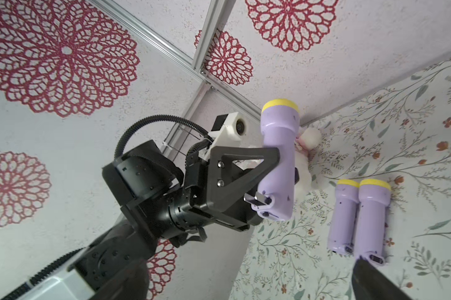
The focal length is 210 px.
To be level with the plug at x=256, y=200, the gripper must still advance 3.6 inches.
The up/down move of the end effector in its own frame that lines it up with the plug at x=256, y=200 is 1.4 inches down.
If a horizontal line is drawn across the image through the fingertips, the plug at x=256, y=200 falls above it.
